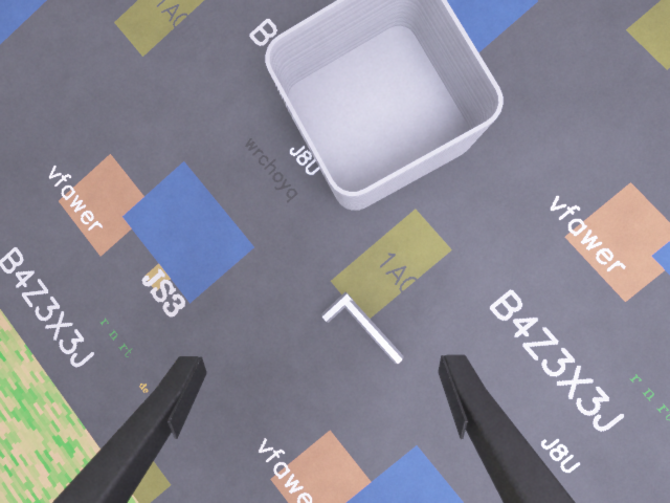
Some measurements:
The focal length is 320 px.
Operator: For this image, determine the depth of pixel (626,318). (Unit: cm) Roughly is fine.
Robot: 20 centimeters
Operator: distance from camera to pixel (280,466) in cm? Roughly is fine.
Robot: 22 centimeters
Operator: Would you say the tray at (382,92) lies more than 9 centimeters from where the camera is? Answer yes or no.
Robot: yes
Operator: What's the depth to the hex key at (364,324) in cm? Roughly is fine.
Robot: 21 centimeters
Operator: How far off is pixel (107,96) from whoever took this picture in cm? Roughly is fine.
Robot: 24 centimeters
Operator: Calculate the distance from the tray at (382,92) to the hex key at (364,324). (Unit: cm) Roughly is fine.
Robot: 16 centimeters
